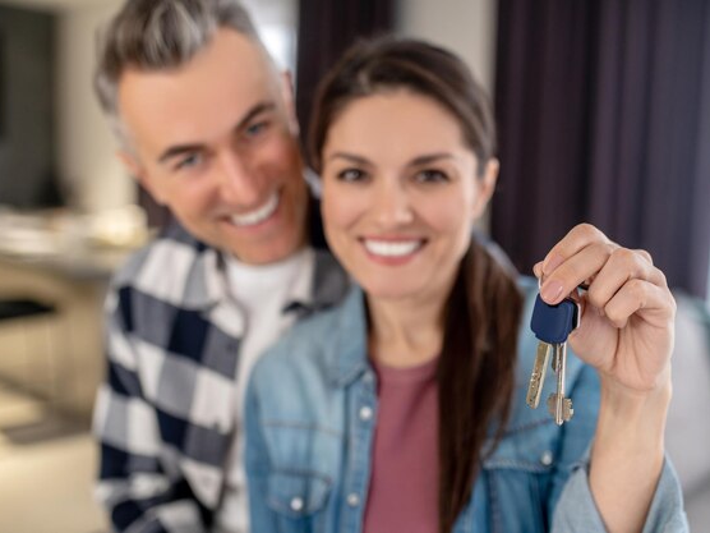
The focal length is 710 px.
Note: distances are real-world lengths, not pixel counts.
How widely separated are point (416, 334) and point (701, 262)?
61.6 inches

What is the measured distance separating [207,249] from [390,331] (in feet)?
1.17

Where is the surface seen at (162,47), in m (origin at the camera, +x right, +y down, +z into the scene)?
(-0.23, -0.26, 0.84)

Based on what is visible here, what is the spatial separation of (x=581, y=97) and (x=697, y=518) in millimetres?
1926

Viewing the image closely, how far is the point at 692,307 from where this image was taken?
1.26m

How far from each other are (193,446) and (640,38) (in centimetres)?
173

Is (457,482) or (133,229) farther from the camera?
(133,229)

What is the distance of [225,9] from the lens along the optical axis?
91cm

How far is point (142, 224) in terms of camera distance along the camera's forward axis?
347cm

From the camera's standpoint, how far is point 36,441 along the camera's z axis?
2.60 meters

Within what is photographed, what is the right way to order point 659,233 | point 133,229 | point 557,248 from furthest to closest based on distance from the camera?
point 133,229 > point 659,233 > point 557,248

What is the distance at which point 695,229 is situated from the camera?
6.77ft

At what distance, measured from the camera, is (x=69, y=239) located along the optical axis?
2.91 meters

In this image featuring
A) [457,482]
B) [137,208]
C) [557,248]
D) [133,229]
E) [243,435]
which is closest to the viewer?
[557,248]

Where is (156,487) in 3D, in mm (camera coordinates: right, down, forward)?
(-282, 314, 1014)

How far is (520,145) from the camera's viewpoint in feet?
7.88

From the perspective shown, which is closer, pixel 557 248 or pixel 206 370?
pixel 557 248

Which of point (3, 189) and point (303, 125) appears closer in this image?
point (303, 125)

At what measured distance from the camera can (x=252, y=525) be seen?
2.64 ft

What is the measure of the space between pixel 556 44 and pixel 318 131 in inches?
65.5

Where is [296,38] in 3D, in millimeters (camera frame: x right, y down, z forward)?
(-260, -1019, 3179)

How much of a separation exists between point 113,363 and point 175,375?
0.13 meters

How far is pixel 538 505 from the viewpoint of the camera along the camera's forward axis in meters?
0.70
